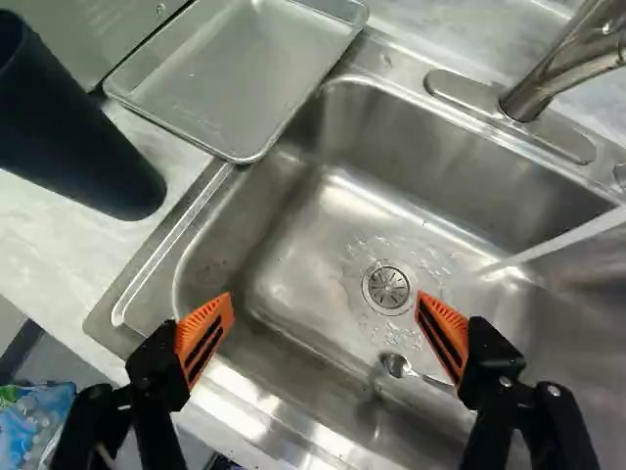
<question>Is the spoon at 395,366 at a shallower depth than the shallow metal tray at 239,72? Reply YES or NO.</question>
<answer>NO</answer>
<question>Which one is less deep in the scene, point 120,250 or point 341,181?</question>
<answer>point 120,250</answer>
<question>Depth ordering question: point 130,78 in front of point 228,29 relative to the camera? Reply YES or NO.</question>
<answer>YES</answer>
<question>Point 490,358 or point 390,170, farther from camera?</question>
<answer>point 390,170</answer>
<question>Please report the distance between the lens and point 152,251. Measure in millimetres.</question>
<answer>262</answer>
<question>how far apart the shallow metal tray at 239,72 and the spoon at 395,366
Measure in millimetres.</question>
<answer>552</answer>
